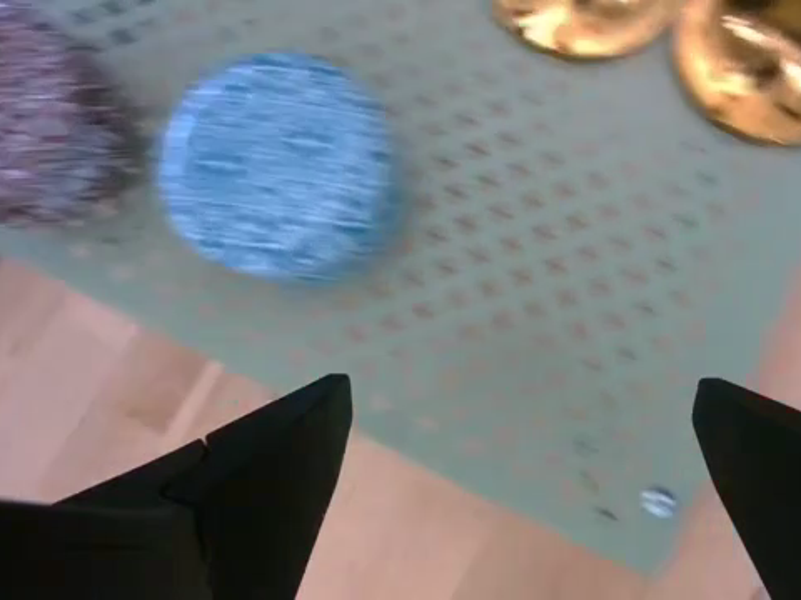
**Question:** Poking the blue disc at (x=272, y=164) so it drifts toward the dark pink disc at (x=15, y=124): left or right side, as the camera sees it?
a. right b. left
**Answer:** a.

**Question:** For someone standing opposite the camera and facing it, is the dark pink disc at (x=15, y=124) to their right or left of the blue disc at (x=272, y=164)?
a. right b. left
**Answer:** a.

